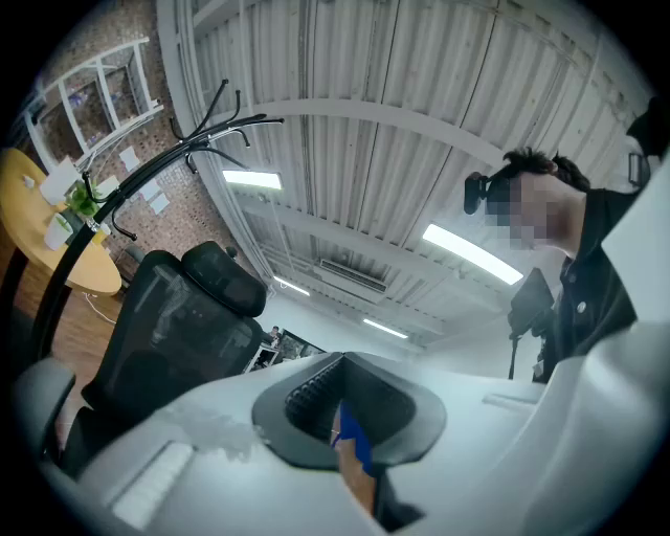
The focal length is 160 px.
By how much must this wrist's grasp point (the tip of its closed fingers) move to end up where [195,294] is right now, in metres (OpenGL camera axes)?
(-0.512, -0.031, -0.322)

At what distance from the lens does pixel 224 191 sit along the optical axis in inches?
94.72

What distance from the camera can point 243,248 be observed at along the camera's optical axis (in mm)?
3547

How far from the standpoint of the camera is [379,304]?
139.14 inches

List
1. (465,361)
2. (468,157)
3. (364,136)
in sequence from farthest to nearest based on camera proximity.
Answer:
(465,361) → (364,136) → (468,157)

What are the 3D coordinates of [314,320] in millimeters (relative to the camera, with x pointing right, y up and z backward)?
(-740, -1474, -4432)

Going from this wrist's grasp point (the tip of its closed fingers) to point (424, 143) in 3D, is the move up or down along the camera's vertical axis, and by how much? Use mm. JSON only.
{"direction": "up", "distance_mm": 1311}

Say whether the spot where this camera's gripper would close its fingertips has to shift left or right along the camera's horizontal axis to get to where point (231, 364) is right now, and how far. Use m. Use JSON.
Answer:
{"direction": "left", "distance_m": 0.426}

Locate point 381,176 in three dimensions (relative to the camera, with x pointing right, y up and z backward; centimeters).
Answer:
(49.3, 112.0, -167.9)

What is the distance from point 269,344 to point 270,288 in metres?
2.08

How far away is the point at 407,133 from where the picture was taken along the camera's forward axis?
119.8 centimetres

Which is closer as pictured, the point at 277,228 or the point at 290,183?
the point at 290,183

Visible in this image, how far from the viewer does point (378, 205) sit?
2002 millimetres

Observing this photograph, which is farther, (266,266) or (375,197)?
(266,266)

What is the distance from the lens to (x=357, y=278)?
298.3 centimetres

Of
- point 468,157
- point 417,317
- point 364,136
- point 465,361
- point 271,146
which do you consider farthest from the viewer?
point 417,317

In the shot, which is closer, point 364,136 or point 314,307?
point 364,136

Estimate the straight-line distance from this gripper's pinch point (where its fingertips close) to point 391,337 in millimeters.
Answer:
4446

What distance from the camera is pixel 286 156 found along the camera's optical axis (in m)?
1.94

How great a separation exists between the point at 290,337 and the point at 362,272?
291.8cm

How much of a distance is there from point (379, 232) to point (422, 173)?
106.3cm

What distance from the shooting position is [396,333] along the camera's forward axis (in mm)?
3501

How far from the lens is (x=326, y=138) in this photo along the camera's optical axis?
5.155ft

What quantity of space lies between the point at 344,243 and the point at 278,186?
4.229 ft

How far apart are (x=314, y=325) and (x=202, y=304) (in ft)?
13.78

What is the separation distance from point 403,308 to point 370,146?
10.500ft

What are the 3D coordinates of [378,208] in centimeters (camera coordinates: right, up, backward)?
(52.3, 84.1, -203.5)
